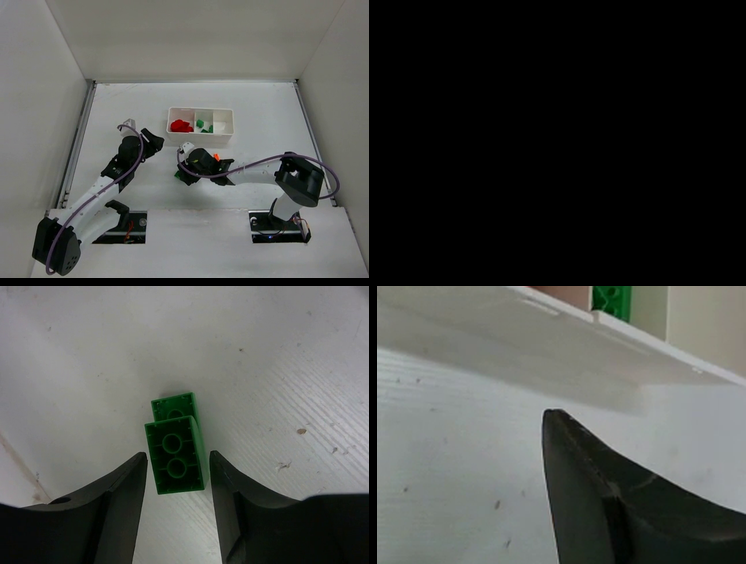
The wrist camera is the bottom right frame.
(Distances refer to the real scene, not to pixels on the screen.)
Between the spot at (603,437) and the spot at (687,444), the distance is 12.8 cm.
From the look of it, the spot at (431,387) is 30.7 cm from the camera.
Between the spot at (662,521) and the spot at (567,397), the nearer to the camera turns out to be the spot at (662,521).
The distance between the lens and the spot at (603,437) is 43.0 cm.
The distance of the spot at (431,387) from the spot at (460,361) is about 2.7 cm.
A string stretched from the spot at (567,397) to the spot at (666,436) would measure 13.6 cm.
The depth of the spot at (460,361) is 32.3 cm.
